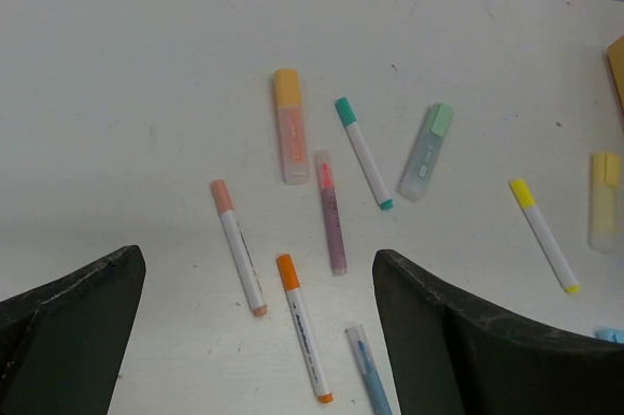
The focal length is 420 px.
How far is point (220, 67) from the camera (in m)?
0.42
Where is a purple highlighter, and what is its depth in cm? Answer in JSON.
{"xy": [334, 230], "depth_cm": 38.2}
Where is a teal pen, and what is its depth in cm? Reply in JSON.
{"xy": [357, 335], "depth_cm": 35.7}
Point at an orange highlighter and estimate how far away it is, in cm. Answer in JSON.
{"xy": [299, 314], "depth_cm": 35.1}
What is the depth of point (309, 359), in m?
0.34
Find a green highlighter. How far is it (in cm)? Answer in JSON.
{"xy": [436, 126], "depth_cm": 43.1}
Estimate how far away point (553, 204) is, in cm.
44.4
